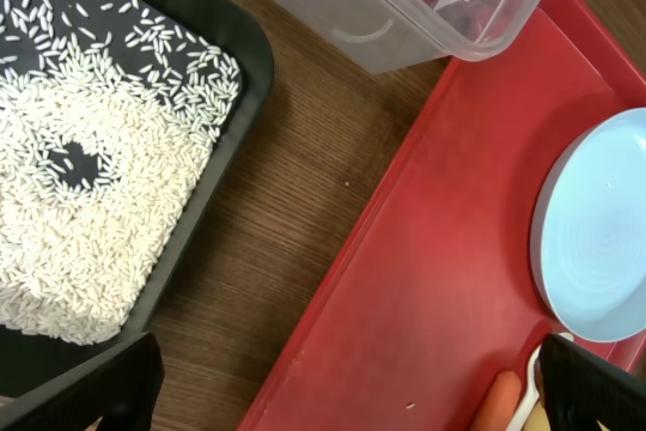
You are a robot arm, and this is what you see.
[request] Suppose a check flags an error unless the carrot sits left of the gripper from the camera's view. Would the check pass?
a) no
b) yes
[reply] a
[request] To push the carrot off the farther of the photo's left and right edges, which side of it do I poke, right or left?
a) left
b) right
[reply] b
